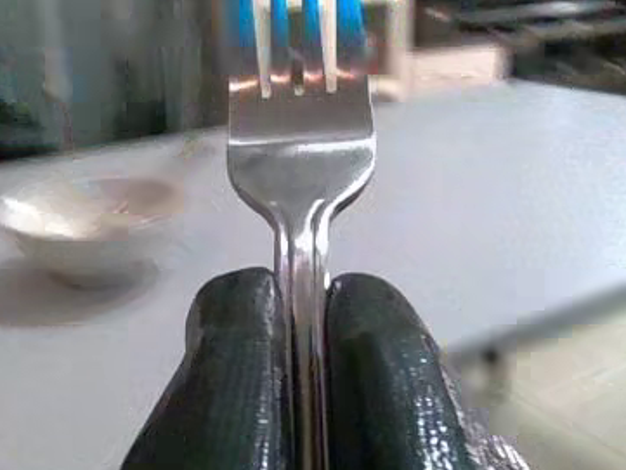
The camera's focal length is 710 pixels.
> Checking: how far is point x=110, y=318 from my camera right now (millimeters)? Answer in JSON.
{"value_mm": 485}
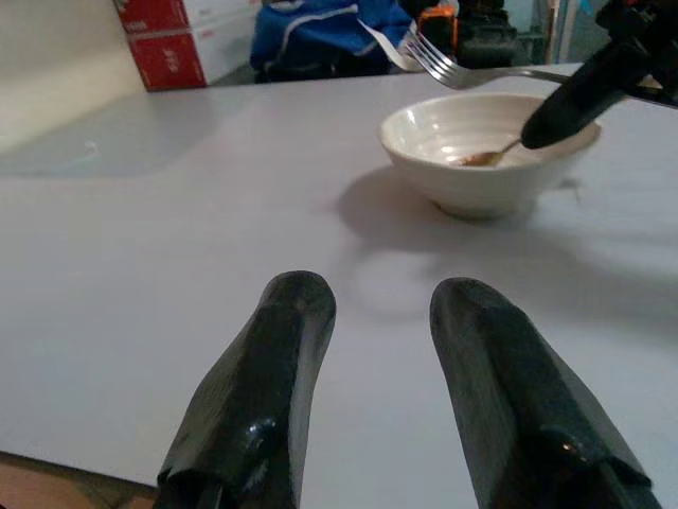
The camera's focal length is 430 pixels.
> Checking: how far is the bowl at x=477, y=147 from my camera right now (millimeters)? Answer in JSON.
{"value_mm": 366}
